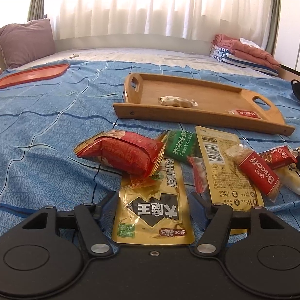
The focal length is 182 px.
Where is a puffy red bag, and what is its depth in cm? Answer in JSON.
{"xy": [121, 154], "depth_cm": 17.2}
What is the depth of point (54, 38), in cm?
129.8
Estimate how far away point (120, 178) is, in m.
0.18
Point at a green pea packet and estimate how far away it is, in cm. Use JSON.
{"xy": [179, 144], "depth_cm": 21.4}
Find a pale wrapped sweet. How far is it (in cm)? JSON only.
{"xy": [177, 101], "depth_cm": 32.8}
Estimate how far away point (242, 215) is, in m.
0.09
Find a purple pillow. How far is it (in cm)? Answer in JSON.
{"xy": [26, 41], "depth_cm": 91.8}
